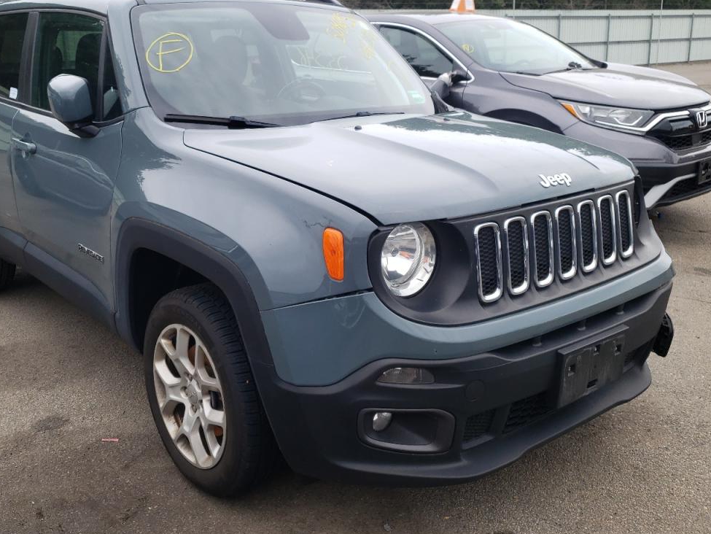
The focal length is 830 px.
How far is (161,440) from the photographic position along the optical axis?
3.39 metres

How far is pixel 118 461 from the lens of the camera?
3277mm

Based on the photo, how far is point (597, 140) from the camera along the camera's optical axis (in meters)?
6.05

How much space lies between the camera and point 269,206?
2.58 m

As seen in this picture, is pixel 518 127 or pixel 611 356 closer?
pixel 611 356

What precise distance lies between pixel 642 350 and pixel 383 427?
1.20m

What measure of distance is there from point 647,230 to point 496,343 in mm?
1192

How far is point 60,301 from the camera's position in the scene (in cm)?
514

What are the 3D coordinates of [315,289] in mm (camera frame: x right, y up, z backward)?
(-118, -65, -2427)

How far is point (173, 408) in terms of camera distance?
3.13 meters

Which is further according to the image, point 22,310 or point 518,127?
point 22,310

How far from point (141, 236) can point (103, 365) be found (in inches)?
56.9

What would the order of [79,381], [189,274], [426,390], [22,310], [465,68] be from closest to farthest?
[426,390] → [189,274] → [79,381] → [22,310] → [465,68]

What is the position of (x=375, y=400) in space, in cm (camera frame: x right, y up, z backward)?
(6, -39, -241)

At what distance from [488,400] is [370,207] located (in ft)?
2.20

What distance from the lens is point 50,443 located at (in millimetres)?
3416

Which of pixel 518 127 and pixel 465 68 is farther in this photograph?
pixel 465 68

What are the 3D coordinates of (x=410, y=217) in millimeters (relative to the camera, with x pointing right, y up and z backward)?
(162, 147, -2464)

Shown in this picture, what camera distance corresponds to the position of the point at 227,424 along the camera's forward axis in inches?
108

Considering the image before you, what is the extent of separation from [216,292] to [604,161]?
1.54 m

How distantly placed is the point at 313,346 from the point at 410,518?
868 mm

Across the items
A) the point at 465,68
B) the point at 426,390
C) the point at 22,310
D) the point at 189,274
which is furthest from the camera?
the point at 465,68

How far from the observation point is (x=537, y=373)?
2.57m
